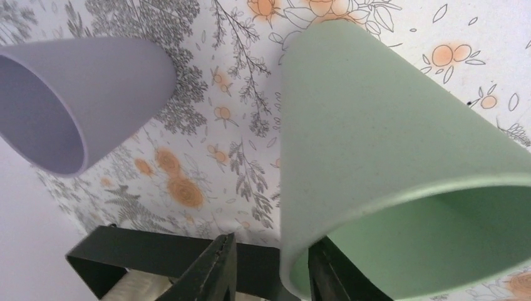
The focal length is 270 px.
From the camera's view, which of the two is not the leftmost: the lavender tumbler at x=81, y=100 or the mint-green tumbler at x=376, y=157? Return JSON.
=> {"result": "the mint-green tumbler"}
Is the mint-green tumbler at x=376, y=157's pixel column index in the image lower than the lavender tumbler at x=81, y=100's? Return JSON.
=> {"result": "no"}
